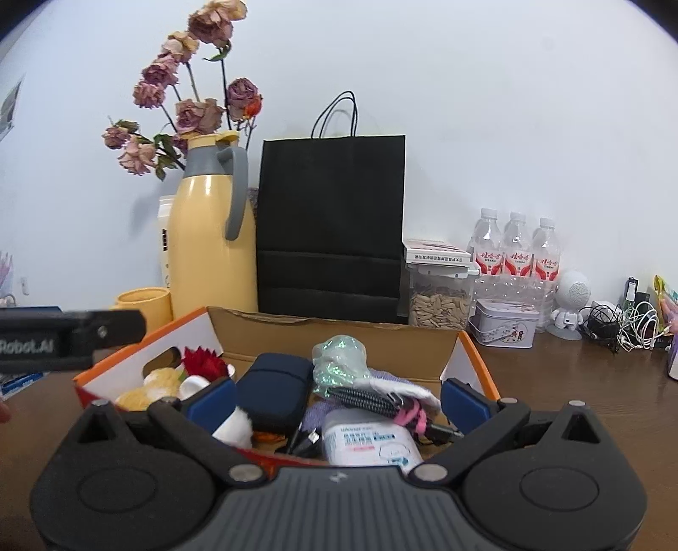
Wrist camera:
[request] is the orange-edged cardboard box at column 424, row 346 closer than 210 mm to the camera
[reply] no
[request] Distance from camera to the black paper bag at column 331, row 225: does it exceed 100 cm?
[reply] no
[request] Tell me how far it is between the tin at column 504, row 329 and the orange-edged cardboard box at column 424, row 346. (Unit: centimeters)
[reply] The distance separating the tin at column 504, row 329 and the orange-edged cardboard box at column 424, row 346 is roughly 20.4 cm.
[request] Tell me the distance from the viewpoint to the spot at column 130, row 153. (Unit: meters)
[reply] The distance between the lens and the spot at column 130, row 153 is 0.398 m.
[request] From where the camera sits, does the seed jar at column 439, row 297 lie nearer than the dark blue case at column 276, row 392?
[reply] no
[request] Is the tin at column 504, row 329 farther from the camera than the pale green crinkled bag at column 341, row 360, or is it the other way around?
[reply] Between the tin at column 504, row 329 and the pale green crinkled bag at column 341, row 360, the more distant from the lens is the tin.
